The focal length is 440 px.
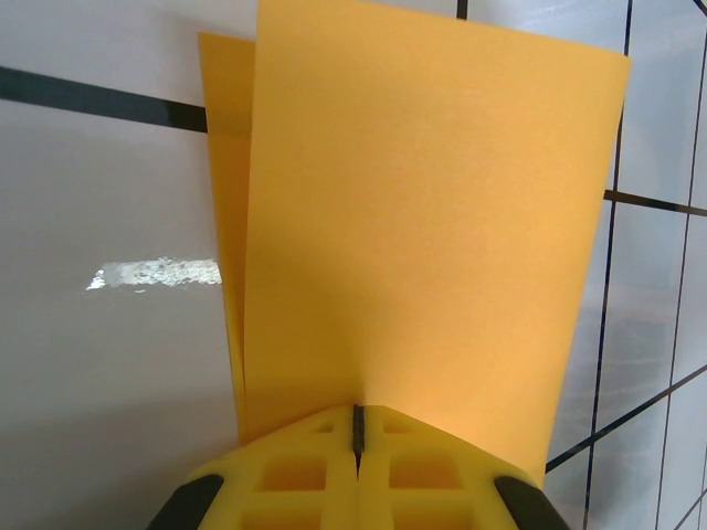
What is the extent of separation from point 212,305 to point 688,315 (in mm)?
286

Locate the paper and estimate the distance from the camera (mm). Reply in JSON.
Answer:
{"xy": [420, 221], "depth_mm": 89}

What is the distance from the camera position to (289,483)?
72 mm

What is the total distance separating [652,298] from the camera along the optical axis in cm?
21.1

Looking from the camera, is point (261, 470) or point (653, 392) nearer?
point (261, 470)

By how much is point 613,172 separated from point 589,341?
67mm

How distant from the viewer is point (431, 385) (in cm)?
10.2

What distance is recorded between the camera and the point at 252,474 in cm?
6.4

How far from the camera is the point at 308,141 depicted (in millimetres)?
78

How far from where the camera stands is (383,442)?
2.89 inches

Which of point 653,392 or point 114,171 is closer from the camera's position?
point 114,171

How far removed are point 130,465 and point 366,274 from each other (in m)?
0.051

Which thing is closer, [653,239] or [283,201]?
[283,201]

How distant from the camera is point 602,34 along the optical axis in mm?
153

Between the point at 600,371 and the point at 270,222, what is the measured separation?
6.40 inches

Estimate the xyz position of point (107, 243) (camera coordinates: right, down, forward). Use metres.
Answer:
(-0.035, -0.004, 0.063)

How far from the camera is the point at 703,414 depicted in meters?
0.297

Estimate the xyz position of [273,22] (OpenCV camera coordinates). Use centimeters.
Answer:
(-1.3, -4.1, 7.2)
